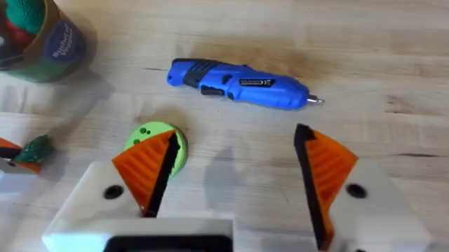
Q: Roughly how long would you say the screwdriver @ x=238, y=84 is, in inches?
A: It comes to about 8.8 in.
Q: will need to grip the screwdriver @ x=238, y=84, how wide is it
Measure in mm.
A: It's about 52 mm across.
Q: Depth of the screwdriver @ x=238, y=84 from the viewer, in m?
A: Around 0.362 m.
